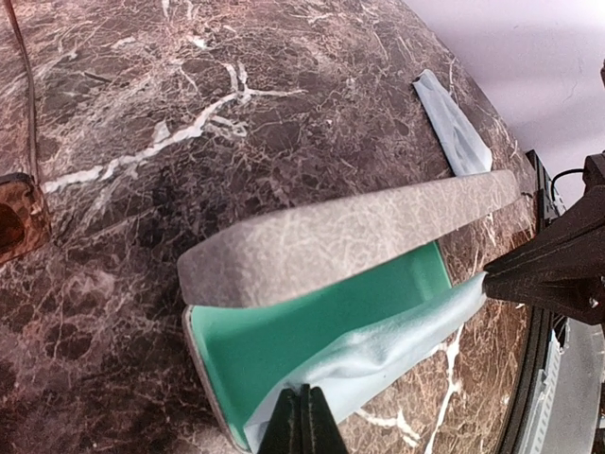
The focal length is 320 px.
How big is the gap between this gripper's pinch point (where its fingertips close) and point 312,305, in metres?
0.057

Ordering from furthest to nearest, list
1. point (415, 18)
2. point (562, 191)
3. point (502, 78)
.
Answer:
point (562, 191) > point (502, 78) > point (415, 18)

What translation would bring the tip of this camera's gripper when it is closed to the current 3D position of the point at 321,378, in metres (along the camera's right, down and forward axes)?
(0.007, -0.003, 0.010)

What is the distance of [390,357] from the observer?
118 mm

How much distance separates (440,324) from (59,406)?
16.4 centimetres

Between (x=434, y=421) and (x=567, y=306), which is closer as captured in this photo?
(x=567, y=306)

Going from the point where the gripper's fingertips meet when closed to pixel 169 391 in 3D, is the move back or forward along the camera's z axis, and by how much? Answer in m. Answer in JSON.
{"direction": "forward", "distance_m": 0.019}

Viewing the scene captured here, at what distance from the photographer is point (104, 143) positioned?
128 mm

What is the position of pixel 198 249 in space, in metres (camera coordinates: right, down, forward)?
(-0.024, 0.005, 0.080)

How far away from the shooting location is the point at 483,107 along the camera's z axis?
390 millimetres

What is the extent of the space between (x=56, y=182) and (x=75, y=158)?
0.046 feet

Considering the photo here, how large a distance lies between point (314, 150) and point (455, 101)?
0.832 ft

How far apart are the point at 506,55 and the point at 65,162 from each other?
581mm

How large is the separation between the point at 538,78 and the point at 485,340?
45.9 cm

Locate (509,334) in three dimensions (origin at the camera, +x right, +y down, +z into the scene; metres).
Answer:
(0.203, 0.100, 0.248)

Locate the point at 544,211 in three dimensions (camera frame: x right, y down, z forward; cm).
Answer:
(37.2, -2.5, 38.2)

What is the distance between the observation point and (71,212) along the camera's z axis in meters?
0.113

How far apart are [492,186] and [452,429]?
6.73 inches

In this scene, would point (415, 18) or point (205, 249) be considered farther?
point (415, 18)

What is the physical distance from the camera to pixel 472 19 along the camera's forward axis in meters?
0.385

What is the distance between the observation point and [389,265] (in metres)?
0.180

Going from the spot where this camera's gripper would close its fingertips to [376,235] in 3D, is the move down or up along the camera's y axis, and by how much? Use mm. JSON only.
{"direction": "up", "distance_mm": 52}

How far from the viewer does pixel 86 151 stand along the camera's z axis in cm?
12.3

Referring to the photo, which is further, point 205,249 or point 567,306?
point 567,306

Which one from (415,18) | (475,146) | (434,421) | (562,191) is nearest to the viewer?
(434,421)

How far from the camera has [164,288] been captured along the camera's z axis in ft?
0.409

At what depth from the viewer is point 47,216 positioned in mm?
99
